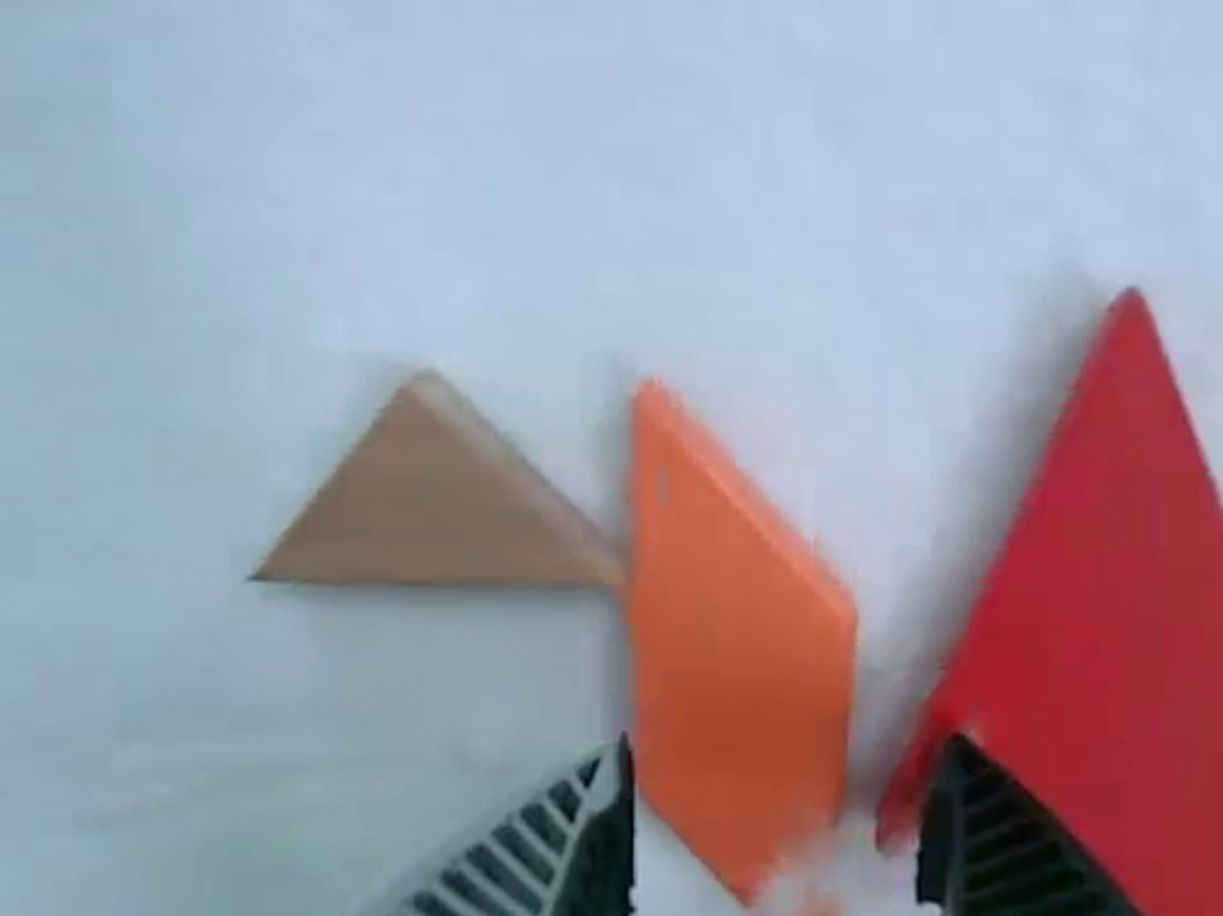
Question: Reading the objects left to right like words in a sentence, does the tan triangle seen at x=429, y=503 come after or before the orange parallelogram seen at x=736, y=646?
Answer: Before

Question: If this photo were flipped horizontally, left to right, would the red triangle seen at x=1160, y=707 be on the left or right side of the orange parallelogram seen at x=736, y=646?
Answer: Left

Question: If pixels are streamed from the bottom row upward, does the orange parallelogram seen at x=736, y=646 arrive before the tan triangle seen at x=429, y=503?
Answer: Yes

